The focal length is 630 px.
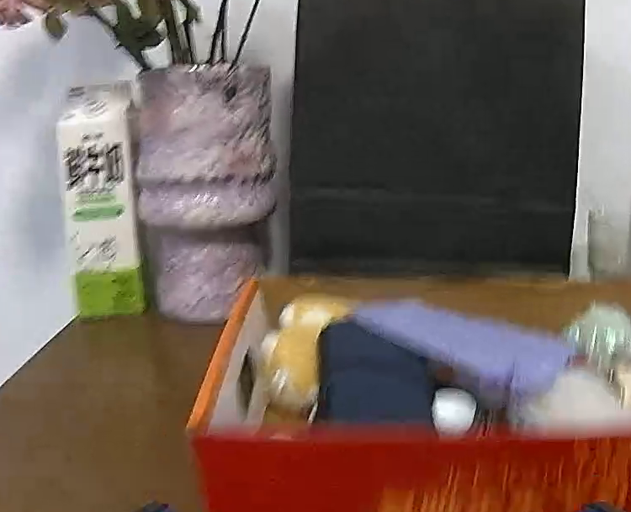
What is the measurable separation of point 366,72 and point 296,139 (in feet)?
0.28

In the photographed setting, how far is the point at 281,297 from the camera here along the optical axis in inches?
19.26

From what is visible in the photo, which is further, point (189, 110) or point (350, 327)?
point (189, 110)

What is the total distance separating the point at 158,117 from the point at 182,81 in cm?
4.0

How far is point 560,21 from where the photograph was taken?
485 mm

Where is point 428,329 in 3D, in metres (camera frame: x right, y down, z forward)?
(0.076, 0.049, 0.416)

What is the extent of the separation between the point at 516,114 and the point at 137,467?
1.338ft

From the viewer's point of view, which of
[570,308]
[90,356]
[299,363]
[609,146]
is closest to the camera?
[299,363]

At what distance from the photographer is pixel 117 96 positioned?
0.59m

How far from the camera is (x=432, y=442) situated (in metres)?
0.27

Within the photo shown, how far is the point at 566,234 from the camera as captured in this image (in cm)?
52.8

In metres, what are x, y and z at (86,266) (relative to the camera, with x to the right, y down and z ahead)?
(-0.231, 0.005, 0.605)

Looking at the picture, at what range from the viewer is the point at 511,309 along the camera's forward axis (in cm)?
48.5

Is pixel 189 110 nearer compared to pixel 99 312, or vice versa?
pixel 189 110

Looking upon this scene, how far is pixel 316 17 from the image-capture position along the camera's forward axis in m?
0.52

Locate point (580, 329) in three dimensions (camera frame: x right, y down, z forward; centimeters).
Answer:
(20.1, 5.2, 44.7)

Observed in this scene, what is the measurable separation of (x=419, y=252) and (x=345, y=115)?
0.453 feet

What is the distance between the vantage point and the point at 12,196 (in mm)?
709

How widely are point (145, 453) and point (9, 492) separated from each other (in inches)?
3.69

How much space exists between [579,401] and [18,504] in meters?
0.34

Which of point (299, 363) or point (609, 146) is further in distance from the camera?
point (609, 146)

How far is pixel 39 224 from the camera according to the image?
2.340ft

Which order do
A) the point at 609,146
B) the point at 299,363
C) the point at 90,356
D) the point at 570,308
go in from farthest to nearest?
the point at 609,146
the point at 90,356
the point at 570,308
the point at 299,363
